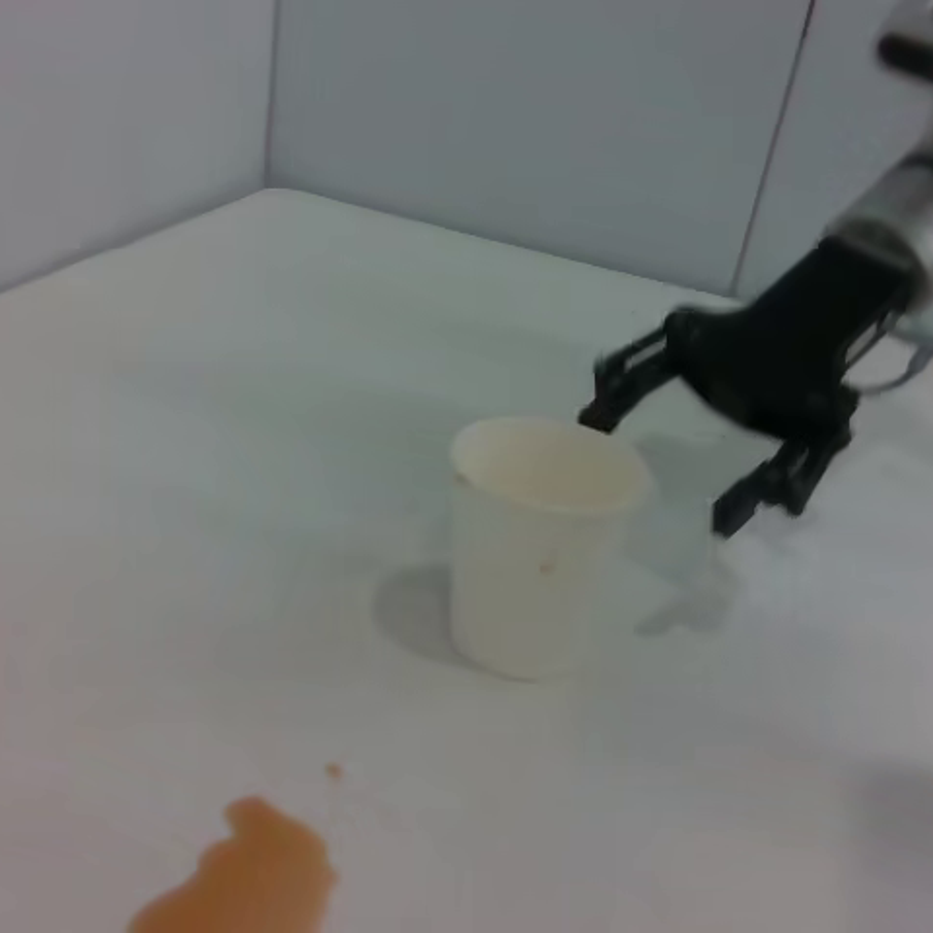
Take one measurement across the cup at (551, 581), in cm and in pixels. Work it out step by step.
Physical size ≈ 9.7 cm
Edges: (551, 420), (551, 675)
Apparent size = 675 − 420 = 255 px
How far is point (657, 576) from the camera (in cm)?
52.9
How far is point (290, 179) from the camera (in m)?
0.97
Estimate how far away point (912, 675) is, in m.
0.49
